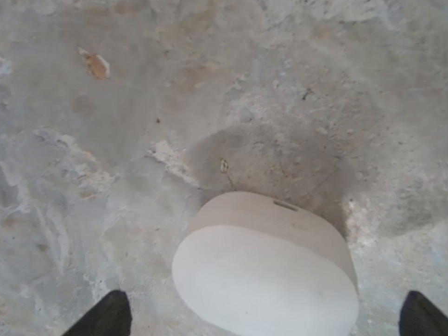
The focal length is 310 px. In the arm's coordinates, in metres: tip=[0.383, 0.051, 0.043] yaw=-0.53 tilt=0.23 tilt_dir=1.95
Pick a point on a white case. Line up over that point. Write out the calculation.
White case: at (263, 279)
Spot straight below the gripper: (256, 305)
Gap right in the image ≈ 0.002 m
Gap up in the image ≈ 0.009 m
Image right, in the arm's axes = (cos(yaw), sin(yaw)) = (cos(-0.53), sin(-0.53)) = (0.863, -0.506)
Image up, in the arm's axes = (-sin(yaw), cos(yaw)) = (0.506, 0.863)
Move = gap right × image right + gap up × image up = 0.002 × (0.863, -0.506) + 0.009 × (0.506, 0.863) = (0.006, 0.007) m
Goal = tip + move = (0.383, 0.051) + (0.006, 0.007) = (0.389, 0.058) m
Length of the move = √(0.006² + 0.007²) = 0.009 m
Lined up before the move (within 0.02 m)? 0.009 < 0.02, so yes
